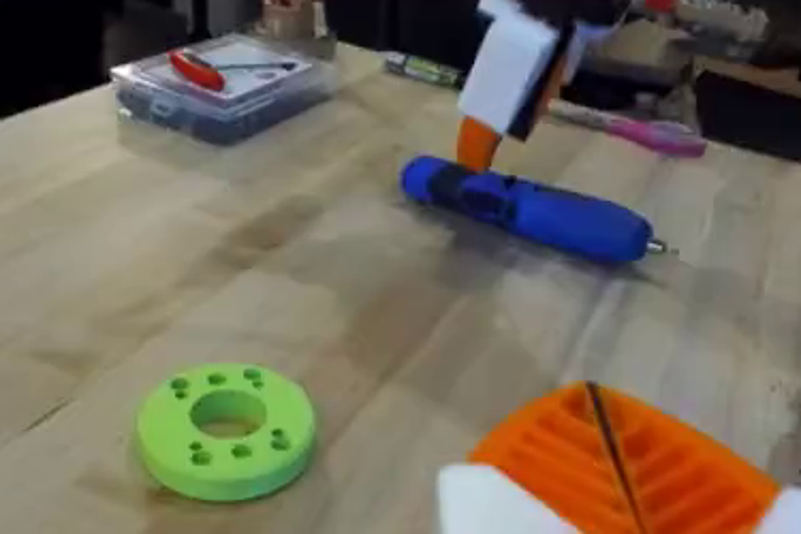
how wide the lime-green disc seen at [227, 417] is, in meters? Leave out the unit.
0.086
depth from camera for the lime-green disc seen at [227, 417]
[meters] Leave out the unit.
0.414
